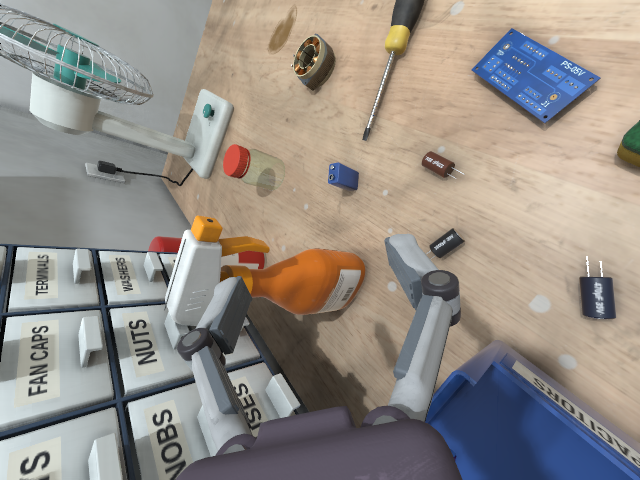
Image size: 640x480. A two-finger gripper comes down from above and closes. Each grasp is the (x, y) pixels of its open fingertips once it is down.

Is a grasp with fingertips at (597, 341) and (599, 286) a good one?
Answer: No

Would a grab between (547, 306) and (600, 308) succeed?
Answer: No

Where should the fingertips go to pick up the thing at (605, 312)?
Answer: [[560, 295], [636, 299]]

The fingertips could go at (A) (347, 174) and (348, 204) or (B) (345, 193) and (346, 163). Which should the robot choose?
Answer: B

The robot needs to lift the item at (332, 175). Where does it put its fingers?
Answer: [[343, 202], [350, 155]]

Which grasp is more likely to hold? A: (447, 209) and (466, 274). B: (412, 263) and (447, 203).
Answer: A

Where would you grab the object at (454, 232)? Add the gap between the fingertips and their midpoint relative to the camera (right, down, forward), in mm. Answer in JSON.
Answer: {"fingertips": [[437, 229], [461, 259]], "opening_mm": 40, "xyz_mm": [135, 4, 283]}

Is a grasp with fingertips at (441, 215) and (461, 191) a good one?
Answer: No

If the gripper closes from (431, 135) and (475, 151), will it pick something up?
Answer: No

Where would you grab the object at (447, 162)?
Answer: [[428, 182], [451, 150]]

